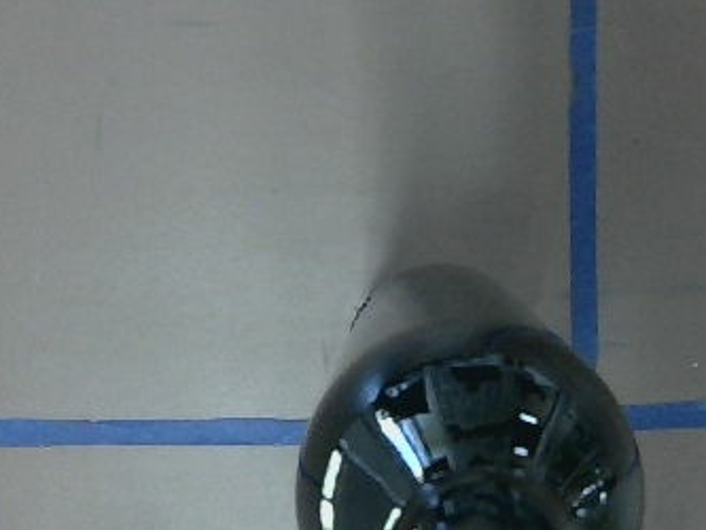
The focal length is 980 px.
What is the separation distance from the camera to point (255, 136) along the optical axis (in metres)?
0.371

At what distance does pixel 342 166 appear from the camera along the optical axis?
1.215ft

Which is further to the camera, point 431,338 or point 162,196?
point 162,196

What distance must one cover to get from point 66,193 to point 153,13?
0.247ft

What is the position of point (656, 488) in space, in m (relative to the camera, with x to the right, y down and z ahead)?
(0.118, 0.087, 0.375)

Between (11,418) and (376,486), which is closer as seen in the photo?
(376,486)

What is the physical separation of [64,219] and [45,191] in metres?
0.012

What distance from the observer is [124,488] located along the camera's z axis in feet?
1.277

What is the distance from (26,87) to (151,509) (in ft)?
0.552

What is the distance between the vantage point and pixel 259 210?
37.4 cm

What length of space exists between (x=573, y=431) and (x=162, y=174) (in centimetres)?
22.7

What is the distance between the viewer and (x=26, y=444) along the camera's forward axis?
39.0cm

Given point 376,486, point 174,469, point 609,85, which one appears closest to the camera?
point 376,486

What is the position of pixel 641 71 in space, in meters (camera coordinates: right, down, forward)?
(0.107, -0.072, 0.359)

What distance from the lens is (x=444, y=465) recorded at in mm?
184

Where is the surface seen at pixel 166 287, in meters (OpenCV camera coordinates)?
(-0.071, 0.009, 0.380)

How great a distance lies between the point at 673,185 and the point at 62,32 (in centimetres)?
23.5

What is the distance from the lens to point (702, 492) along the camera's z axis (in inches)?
14.73

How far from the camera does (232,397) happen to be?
38.3 centimetres

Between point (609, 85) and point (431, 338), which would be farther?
point (609, 85)

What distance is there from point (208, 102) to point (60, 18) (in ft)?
0.205

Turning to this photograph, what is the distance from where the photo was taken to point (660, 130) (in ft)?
1.183

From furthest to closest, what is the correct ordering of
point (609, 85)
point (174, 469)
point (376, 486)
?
point (174, 469) → point (609, 85) → point (376, 486)
